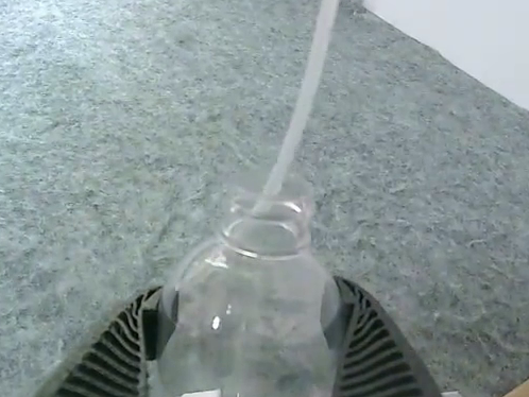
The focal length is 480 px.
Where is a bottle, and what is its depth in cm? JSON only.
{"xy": [223, 377], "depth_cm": 13.1}
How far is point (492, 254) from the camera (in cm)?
28.7
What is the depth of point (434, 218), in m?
0.298
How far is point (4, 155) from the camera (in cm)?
27.5
